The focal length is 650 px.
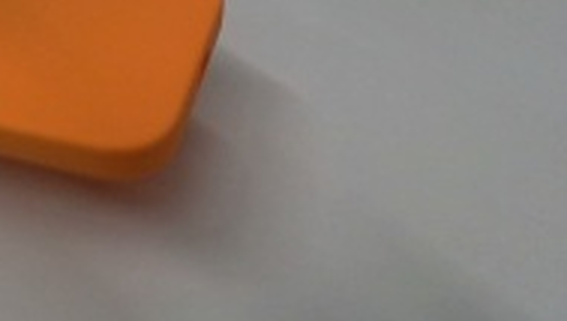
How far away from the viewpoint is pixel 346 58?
23.2cm

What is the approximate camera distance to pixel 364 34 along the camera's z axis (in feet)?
0.792

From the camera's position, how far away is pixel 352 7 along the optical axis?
25.1 cm

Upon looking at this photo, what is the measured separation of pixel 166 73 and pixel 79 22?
29 mm

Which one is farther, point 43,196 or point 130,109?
point 43,196

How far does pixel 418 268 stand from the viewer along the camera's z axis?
17.8cm

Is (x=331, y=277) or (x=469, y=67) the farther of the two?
(x=469, y=67)

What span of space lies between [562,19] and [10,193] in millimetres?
205

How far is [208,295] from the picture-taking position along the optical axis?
0.166 m

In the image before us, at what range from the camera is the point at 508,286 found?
17.7cm

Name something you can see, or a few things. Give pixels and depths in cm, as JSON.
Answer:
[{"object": "white tabletop", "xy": [466, 31], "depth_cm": 24.7}]

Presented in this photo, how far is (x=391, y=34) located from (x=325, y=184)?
0.076 meters

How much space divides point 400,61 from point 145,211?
4.17 inches

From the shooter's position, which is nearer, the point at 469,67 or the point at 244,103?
the point at 244,103

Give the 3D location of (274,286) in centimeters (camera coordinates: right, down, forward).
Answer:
(-0.3, 3.3, 17.0)

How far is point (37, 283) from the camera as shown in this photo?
16.3 cm

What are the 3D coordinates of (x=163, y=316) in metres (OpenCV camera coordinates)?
(-0.030, 0.039, 0.161)

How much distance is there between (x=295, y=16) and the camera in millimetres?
245
